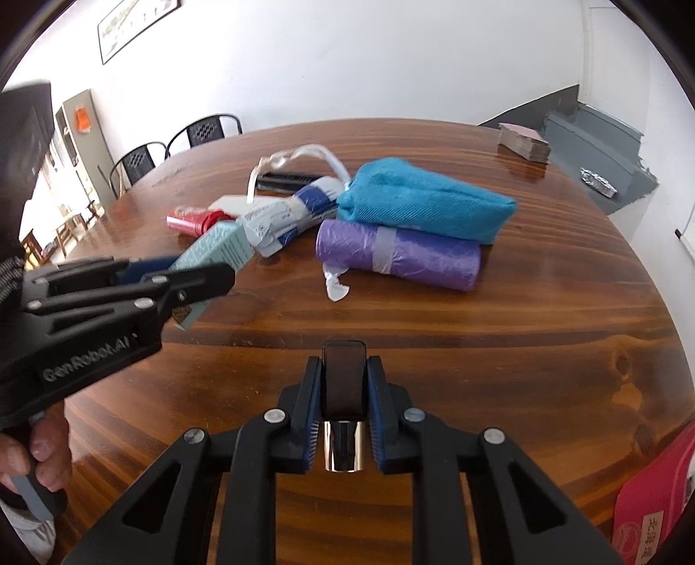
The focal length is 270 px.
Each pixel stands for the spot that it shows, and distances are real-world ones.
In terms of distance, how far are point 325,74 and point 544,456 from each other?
1.924m

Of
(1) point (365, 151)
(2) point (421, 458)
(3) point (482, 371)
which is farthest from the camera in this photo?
(1) point (365, 151)

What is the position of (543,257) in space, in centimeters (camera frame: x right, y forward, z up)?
(17.7, 18.4, 3.5)

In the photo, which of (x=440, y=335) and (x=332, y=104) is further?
(x=332, y=104)

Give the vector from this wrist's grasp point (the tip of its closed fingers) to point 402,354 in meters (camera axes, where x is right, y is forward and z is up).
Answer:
(0.033, 0.015, 0.004)

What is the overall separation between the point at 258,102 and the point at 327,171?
1751 millimetres

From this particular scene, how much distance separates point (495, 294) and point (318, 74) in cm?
182.8

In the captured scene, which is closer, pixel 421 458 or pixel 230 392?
pixel 421 458

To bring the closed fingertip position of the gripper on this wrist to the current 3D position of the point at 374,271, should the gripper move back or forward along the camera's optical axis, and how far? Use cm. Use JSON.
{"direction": "forward", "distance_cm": 5.0}

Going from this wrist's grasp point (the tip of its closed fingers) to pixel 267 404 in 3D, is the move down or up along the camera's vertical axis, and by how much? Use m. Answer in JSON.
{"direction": "down", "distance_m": 0.021}

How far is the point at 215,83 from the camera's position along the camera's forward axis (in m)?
1.321

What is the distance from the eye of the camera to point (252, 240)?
193 millimetres

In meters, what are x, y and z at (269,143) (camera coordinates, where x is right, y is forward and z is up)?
(-0.146, 0.459, 0.308)

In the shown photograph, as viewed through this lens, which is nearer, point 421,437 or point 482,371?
point 421,437

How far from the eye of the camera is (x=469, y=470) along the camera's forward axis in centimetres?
6.1

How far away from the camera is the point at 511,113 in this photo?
45.86 inches

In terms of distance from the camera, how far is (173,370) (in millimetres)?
149

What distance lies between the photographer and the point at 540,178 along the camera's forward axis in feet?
0.964

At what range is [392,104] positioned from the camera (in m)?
1.366

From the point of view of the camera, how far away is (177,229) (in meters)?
0.243

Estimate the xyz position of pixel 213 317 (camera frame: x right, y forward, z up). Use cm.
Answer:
(-9.2, 17.6, -1.4)

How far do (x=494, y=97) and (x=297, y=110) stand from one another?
52.22 inches

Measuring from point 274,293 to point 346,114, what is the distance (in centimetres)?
176.5

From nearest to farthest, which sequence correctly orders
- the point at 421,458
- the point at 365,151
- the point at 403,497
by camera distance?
the point at 421,458, the point at 403,497, the point at 365,151

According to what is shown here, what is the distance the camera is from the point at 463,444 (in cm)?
6.5

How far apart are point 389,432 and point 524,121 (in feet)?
6.638

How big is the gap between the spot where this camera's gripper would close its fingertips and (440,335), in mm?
62
